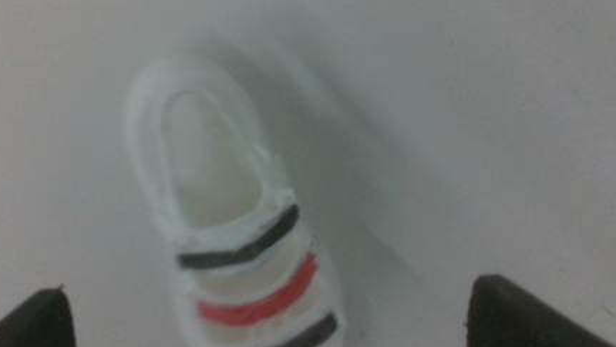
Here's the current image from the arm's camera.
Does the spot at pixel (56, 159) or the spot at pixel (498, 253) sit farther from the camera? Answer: The spot at pixel (498, 253)
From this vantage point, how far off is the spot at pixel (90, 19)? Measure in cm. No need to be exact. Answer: 23cm
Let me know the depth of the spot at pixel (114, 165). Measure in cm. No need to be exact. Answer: 23cm
